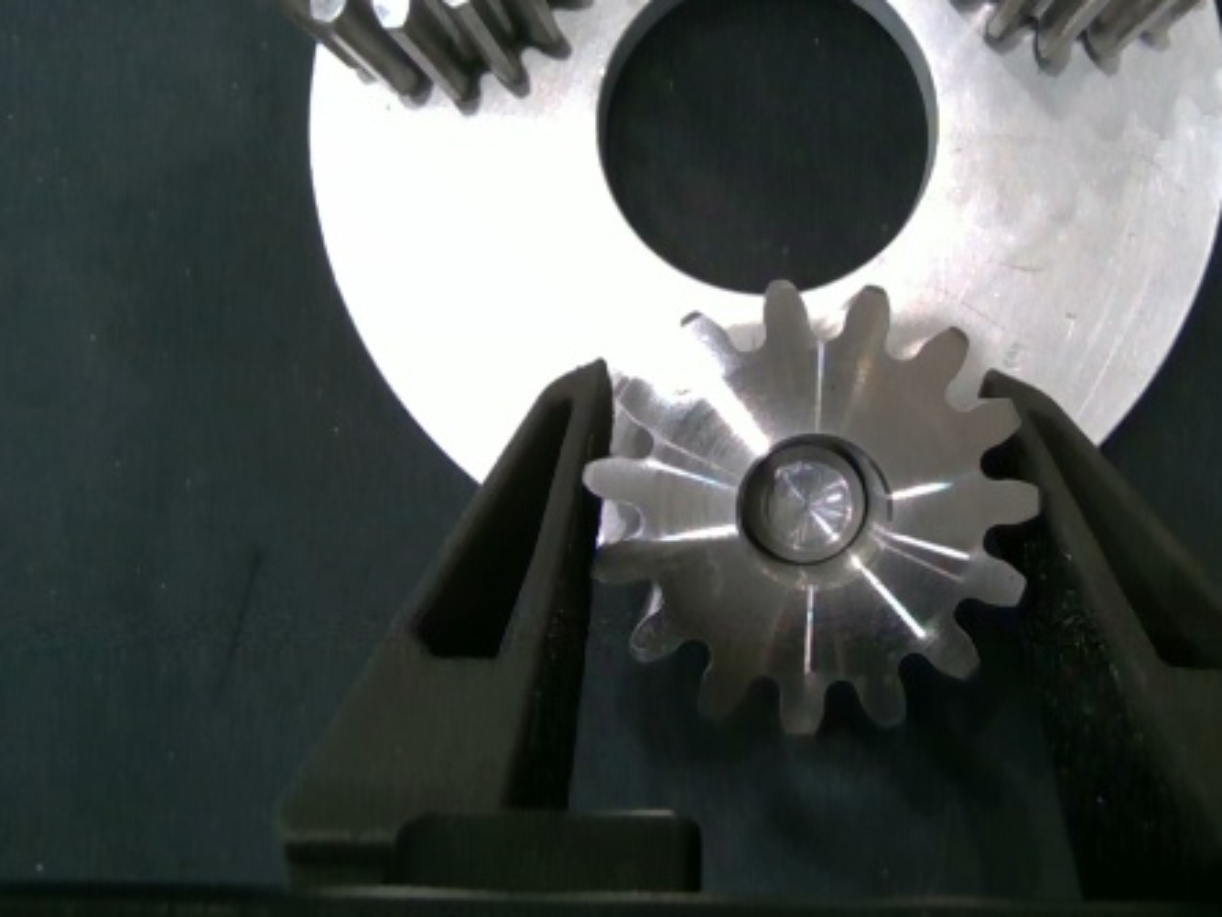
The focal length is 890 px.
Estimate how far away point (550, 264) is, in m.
0.135
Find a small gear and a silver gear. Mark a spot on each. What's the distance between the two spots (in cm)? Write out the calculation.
Small gear: at (424, 1), depth ≈ 11.0 cm
Silver gear: at (808, 501), depth ≈ 9.9 cm
Gap in the image plane ≈ 7.7 cm
Depth gap = 11.0 - 9.9 = 1.1 cm
Straight-line distance = √(gap in the image plane² + depth gap²) = √(7.7² + 1.1²) = 7.8 cm
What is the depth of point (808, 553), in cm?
9.9
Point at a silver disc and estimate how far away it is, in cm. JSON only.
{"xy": [503, 281], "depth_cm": 13.5}
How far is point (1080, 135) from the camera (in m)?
0.134
